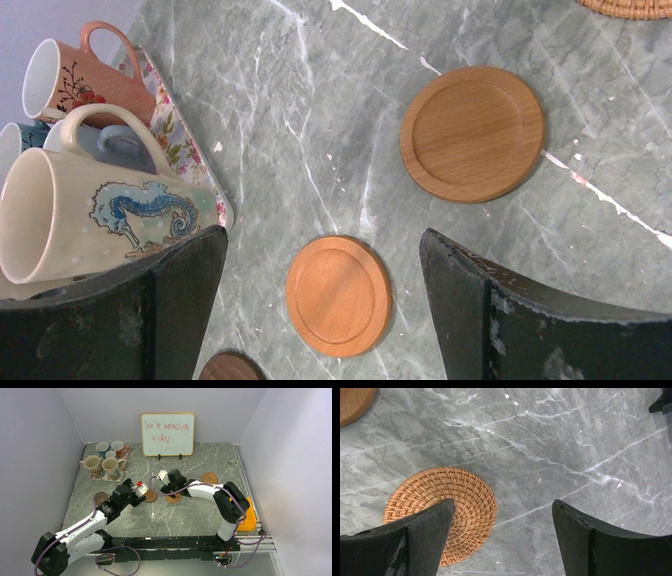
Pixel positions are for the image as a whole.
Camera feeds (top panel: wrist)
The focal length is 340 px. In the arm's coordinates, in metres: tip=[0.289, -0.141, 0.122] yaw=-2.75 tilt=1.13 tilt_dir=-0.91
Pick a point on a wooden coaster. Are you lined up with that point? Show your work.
Wooden coaster: at (471, 132)
Spot straight below the gripper: (403, 240)
Error right in the picture ≈ 0.051 m
Error up in the picture ≈ 0.069 m
Picture right, in the arm's axes = (cos(yaw), sin(yaw)) = (cos(-2.75), sin(-2.75)) = (-0.924, -0.382)
Picture up, in the arm's axes = (-sin(yaw), cos(yaw)) = (0.382, -0.924)
Move = error right × picture right + error up × picture up = 0.051 × (-0.924, -0.382) + 0.069 × (0.382, -0.924) = (-0.021, -0.083) m
Target = tip + move = (0.289, -0.141) + (-0.021, -0.083) = (0.268, -0.224) m
Length of the move = √((-0.021)² + (-0.083)²) = 0.086 m
Lined up (within 0.02 m)? 0.086 ≥ 0.02, so no
